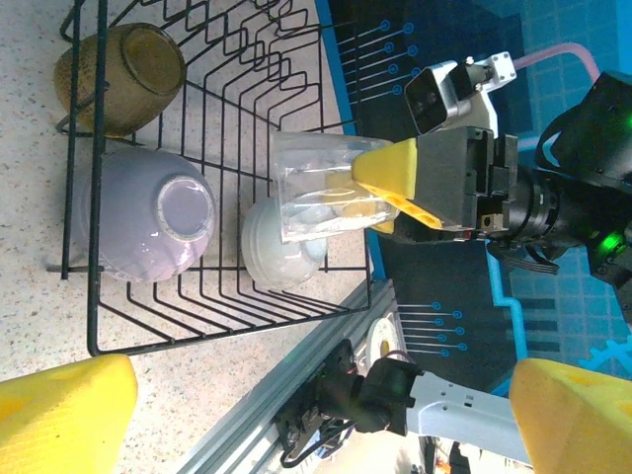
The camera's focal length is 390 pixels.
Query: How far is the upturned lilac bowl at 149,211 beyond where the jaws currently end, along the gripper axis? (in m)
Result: about 0.182 metres
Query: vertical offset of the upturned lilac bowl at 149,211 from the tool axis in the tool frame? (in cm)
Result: 3.6 centimetres down
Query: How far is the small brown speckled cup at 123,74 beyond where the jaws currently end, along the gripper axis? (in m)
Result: about 0.205 metres
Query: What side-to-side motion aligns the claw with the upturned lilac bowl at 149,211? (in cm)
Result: 12.4 centimetres to the left
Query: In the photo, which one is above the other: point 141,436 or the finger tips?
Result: the finger tips
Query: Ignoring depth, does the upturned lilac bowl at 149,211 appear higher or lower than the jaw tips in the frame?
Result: higher
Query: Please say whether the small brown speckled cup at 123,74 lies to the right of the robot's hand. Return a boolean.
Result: false
